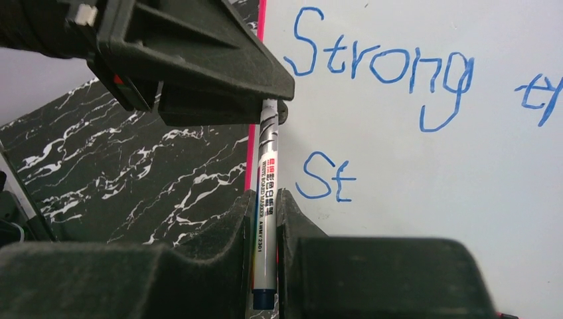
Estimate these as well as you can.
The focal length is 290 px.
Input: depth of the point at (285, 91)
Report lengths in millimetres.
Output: 140 mm.
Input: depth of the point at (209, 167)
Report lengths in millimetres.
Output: 421 mm.
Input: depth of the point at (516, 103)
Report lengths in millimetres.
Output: 219 mm.
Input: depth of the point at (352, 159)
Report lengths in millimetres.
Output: 262 mm.
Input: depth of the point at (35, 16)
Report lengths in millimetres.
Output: 138 mm.
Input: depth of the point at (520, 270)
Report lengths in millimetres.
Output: 251 mm.
